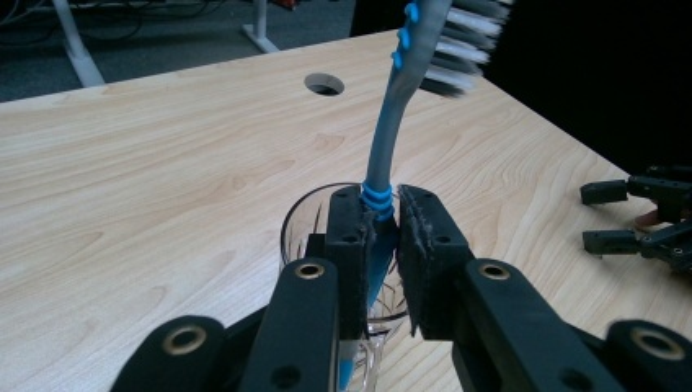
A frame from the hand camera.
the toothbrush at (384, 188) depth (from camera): 10 cm
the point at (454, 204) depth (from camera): 34 cm
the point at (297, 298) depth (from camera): 6 cm
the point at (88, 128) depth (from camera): 31 cm
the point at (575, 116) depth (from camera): 71 cm
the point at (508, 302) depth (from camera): 6 cm
